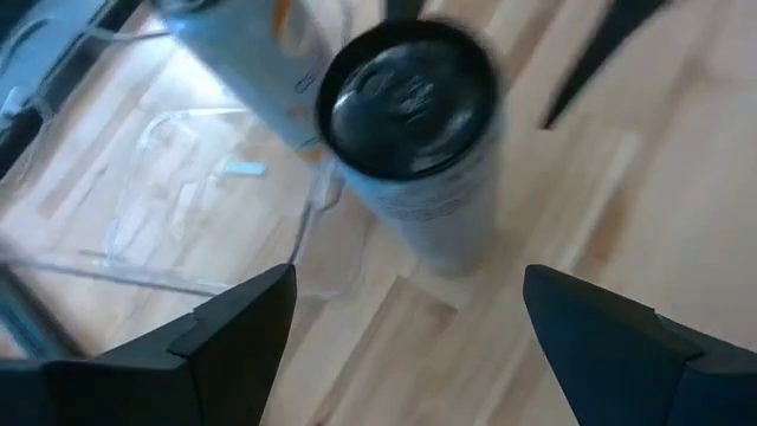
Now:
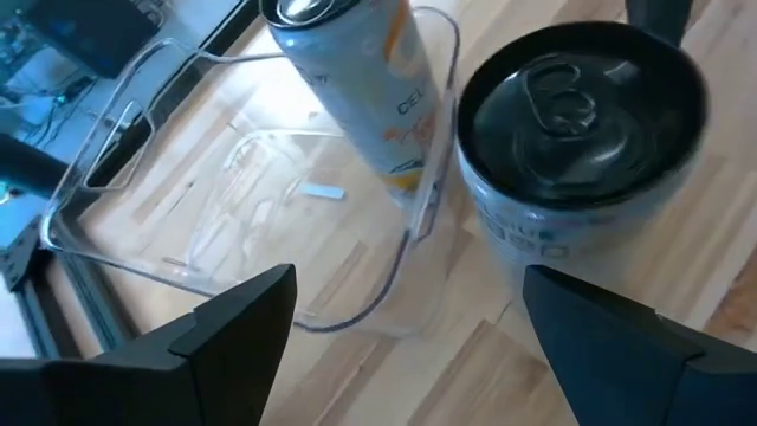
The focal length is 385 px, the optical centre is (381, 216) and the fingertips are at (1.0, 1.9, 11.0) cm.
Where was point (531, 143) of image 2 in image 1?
[384, 132]
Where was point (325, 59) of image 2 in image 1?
[216, 43]
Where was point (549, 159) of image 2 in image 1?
[403, 139]
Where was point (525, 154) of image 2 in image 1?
[382, 141]
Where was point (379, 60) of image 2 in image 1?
[268, 42]
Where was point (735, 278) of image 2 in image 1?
[595, 221]
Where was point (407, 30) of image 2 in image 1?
[294, 9]
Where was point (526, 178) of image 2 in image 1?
[390, 158]
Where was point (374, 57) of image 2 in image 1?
[263, 39]
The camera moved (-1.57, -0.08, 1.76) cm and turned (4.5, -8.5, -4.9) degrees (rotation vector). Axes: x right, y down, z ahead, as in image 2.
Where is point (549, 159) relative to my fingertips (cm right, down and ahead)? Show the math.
Same point in image 1: (403, 139)
Lens distortion: small
Corrected for the turn = (403, 139) rotated by (-4.5, 8.5, 4.9) degrees = (466, 173)
Disparity in x = 466 − 549 = -83 px
Pixels from centre = 466 − 381 = 85 px
Depth = (focal length × move right − pixels from centre × move ahead) / disparity = (385 × (-1.57) − 85 × 1.76) / (-83) = (-604.45 − 149.6) / (-83) = -754.05 / (-83) = 9.1 cm
Right of the camera = (x − centre x) × depth / focal length = (549 − 381) × 9.1 / 385 = 4.0 cm
Down from the camera = (y − centre y) × depth / focal length = (159 − 216) × 9.1 / 385 = -1.3 cm
Offset = (right, down, depth) − fingertips = (4.0, -1.3, 9.1) − (1.0, 1.9, 11.0) = (3.0, -3.2, -1.9) cm
Between the fingers? no
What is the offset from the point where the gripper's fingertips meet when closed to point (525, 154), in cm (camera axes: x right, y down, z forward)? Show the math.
Same point in image 1: (382, 141)
Lens distortion: small
Corrected for the turn = (382, 141) rotated by (-4.5, 8.5, 4.9) degrees = (444, 174)
Disparity in x = 444 − 525 = -81 px
Pixels from centre = 444 − 381 = 63 px
Depth = (focal length × move right − pixels from centre × move ahead) / disparity = (385 × (-1.57) − 63 × 1.76) / (-81) = (-604.45 − 110.88) / (-81) = -715.33 / (-81) = 8.8 cm
Right of the camera = (x − centre x) × depth / focal length = (525 − 381) × 8.8 / 385 = 3.3 cm
Down from the camera = (y − centre y) × depth / focal length = (154 − 216) × 8.8 / 385 = -1.4 cm
Offset = (right, down, depth) − fingertips = (3.3, -1.4, 8.8) − (1.0, 1.9, 11.0) = (2.3, -3.3, -2.2) cm
Between the fingers? no
